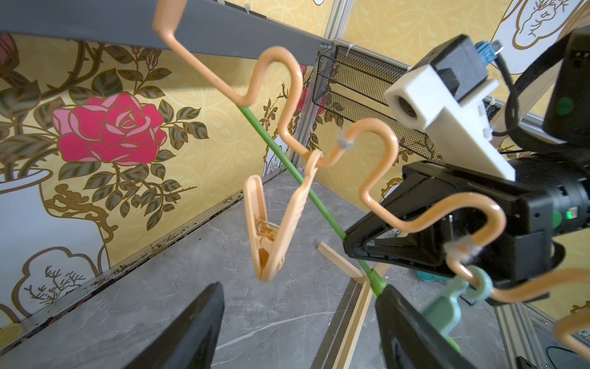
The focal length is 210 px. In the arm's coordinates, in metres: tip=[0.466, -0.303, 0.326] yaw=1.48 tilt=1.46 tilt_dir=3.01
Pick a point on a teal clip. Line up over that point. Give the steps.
Teal clip: at (441, 308)
Going straight down, the gripper lands: below the picture
Offset right in the picture ≈ 0.067 m
Offset up in the picture ≈ -0.002 m
Picture right, in the arm's axes = (cos(yaw), sin(yaw)) = (cos(1.48), sin(1.48)) = (0.091, 0.996)
Picture up, in the arm's axes = (-sin(yaw), cos(yaw)) = (-0.996, 0.091)
Move = offset right · picture right + offset up · picture up = 0.067 · (0.091, 0.996) + (-0.002) · (-0.996, 0.091) = (0.008, 0.067) m
Target = tip + move = (0.466, -0.303) + (0.008, 0.067) = (0.474, -0.236) m
Distance to move = √(0.008² + 0.067²) = 0.067 m
Lined up before the move (within 0.02 m)? 0.067 ≥ 0.02, so no
